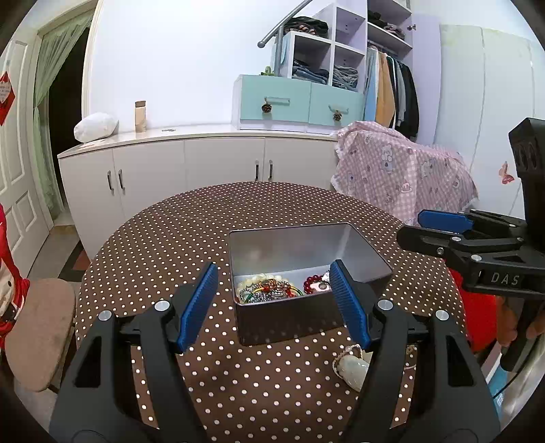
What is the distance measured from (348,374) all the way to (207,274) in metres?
0.145

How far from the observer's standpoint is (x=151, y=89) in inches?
39.72

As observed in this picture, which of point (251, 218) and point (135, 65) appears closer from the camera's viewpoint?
point (251, 218)

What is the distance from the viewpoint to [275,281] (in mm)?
223

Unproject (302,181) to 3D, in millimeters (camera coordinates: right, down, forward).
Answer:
(148, -155, 1100)

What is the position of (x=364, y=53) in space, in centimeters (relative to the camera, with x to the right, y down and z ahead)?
(55.5, -96.6, 93.7)

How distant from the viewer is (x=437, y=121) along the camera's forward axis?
1039 millimetres

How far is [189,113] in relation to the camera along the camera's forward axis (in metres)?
1.163

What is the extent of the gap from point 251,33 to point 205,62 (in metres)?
0.356

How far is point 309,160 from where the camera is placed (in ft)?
3.473

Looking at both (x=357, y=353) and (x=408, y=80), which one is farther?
(x=408, y=80)

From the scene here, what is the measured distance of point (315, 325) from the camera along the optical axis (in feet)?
0.534

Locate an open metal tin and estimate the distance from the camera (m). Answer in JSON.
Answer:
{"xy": [290, 320], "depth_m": 0.148}

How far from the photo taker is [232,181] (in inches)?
39.03

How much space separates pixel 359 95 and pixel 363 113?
11.6 centimetres

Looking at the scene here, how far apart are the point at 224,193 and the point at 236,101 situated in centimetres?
78.9

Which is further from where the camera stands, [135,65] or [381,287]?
[135,65]

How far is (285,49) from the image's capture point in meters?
0.885

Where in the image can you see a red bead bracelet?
(311, 280)

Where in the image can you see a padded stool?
(37,331)
